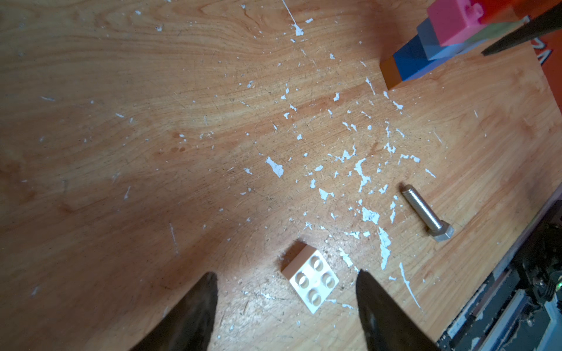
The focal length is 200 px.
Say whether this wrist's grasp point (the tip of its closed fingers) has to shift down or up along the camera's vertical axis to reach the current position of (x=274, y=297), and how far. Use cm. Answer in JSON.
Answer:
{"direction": "down", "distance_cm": 4.7}

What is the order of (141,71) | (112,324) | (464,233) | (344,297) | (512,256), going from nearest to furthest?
1. (112,324)
2. (141,71)
3. (344,297)
4. (464,233)
5. (512,256)

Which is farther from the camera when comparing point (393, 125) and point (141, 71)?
point (393, 125)

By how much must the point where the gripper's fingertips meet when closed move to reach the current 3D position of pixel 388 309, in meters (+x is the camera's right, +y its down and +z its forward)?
(0.037, -0.004, -0.025)

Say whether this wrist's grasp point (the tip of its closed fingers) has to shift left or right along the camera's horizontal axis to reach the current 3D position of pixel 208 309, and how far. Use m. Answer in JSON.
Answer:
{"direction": "left", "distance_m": 0.033}

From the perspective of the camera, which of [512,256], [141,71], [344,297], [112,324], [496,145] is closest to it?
[112,324]

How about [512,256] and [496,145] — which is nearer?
[512,256]

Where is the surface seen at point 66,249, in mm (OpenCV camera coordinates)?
(-135, 46, 122)

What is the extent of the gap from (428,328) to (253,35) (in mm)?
333

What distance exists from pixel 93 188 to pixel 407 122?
309 mm

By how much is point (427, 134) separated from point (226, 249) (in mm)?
272

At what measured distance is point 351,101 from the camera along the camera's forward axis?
0.715ft

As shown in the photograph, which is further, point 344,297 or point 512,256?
point 512,256

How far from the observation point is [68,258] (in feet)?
0.399

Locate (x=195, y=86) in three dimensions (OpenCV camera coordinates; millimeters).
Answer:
(-74, -65, 163)

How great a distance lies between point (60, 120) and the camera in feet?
0.426

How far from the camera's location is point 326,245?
0.183 metres

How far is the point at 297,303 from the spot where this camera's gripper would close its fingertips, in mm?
90

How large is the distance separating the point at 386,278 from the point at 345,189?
3.70 inches

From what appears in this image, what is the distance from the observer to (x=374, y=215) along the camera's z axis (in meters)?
0.206

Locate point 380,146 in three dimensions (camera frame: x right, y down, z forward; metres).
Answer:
(0.110, -0.025, 0.224)

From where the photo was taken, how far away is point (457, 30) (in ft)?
0.493

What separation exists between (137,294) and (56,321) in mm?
40

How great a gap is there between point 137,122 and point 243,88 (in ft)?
0.282

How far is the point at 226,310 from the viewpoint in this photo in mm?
147

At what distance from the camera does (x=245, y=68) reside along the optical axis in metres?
0.181

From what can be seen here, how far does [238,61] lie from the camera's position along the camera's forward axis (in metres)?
0.179
